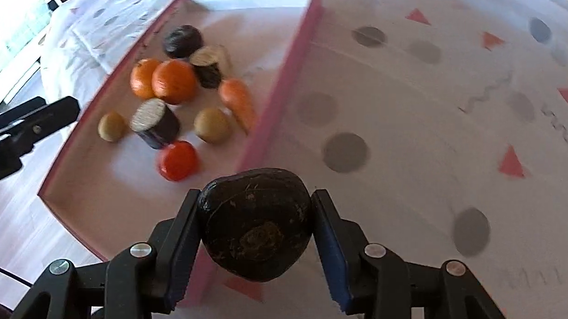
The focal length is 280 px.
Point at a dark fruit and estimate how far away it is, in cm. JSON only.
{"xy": [254, 215], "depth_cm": 9.8}
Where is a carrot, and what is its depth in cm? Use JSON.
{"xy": [236, 97], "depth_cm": 21.3}
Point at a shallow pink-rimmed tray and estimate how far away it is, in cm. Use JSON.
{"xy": [107, 194], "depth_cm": 21.8}
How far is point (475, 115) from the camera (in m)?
0.17
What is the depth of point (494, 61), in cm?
18.9
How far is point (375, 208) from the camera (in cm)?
15.8
